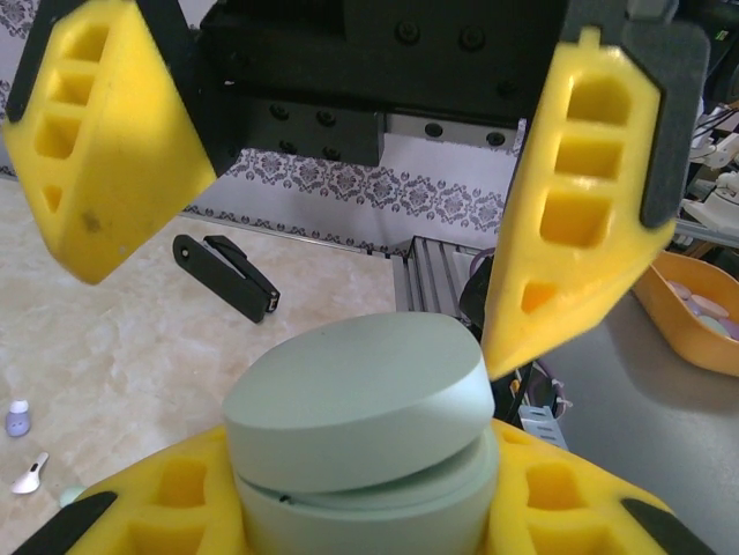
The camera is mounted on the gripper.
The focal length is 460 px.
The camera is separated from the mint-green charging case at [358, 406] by 5.8 centimetres.
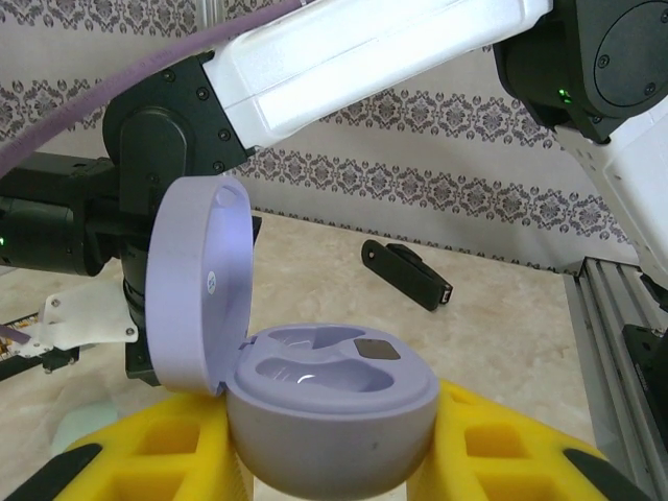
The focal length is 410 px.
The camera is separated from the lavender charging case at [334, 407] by 6.1 centimetres.
